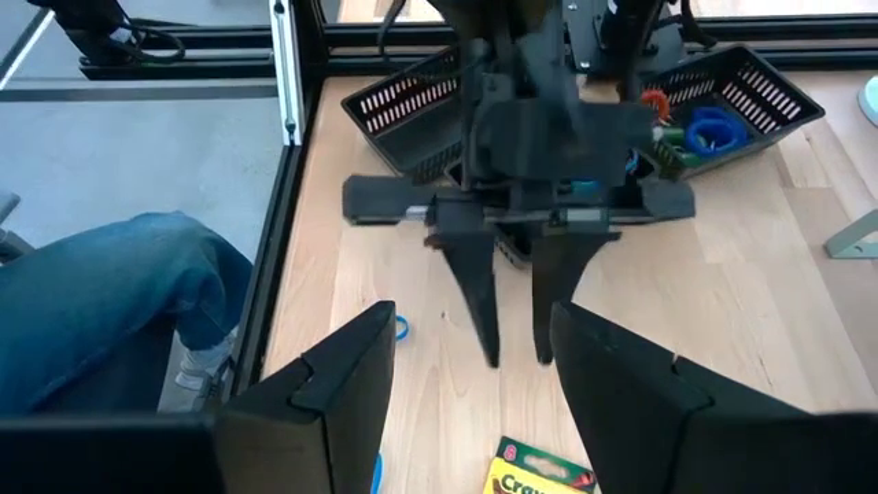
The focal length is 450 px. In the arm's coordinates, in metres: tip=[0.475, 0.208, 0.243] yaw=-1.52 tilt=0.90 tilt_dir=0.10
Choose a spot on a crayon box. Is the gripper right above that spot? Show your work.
Crayon box: pixel (541, 475)
Going straight down, the gripper lands at: (474, 448)
Error right in the picture ≈ 0.046 m
Error up in the picture ≈ -0.018 m
Picture right, in the arm's axes = (cos(yaw), sin(yaw)) = (cos(-1.52), sin(-1.52)) = (0.051, -0.999)
Picture up, in the arm's axes = (-sin(yaw), cos(yaw)) = (0.999, 0.051)
Move = error right × picture right + error up × picture up = 0.046 × (0.051, -0.999) + (-0.018) × (0.999, 0.051) = (-0.016, -0.047) m
Goal = tip + move = (0.475, 0.208) + (-0.016, -0.047) = (0.459, 0.161) m
Length of the move = √((-0.016)² + (-0.047)²) = 0.050 m
Lined up (within 0.02 m)? 0.050 ≥ 0.02, so no
